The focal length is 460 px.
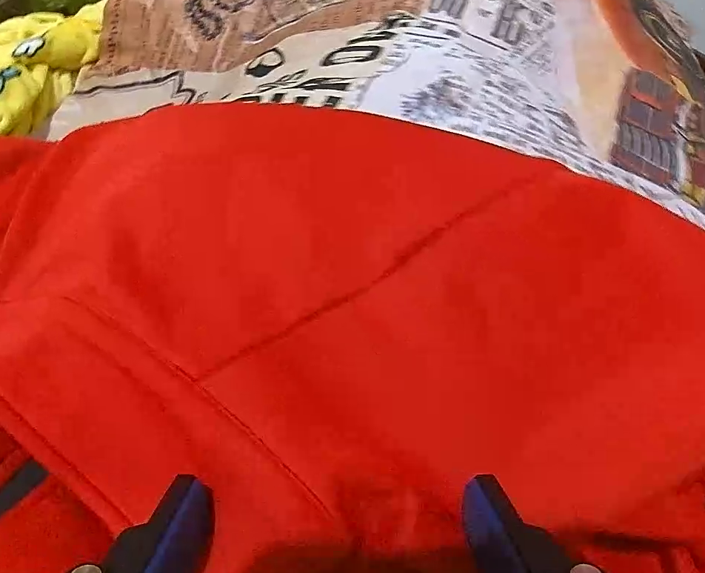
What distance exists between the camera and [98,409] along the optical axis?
108 mm

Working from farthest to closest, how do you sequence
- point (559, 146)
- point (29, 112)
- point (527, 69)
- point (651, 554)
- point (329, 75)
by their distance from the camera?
point (29, 112) > point (527, 69) > point (329, 75) > point (559, 146) > point (651, 554)

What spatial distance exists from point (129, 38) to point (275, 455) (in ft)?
1.786

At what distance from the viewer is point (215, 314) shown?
5.11 inches

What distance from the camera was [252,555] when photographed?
8.9 centimetres

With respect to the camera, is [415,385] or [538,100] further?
[538,100]

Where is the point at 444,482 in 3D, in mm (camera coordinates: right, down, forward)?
(24, 48, 105)

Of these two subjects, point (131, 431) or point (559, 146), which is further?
point (559, 146)

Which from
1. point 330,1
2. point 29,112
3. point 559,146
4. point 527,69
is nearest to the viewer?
point 559,146

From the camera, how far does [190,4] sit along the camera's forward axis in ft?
1.436

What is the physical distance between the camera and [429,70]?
243 mm

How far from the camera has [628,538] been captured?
95 mm

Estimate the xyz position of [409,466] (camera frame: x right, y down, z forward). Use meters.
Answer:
(0.015, 0.045, 0.108)

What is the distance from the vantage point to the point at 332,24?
371 mm

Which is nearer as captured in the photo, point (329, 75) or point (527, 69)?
point (329, 75)

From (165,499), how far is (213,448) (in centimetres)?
2.1

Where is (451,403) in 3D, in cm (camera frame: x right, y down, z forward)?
(2.7, 3.1, 11.7)

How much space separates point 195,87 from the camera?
1.442ft

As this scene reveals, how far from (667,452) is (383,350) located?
0.288 feet

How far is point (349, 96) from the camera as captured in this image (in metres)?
0.230

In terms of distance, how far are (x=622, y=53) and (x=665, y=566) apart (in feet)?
1.483

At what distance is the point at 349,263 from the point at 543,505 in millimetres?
89

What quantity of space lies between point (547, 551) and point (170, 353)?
0.353 ft
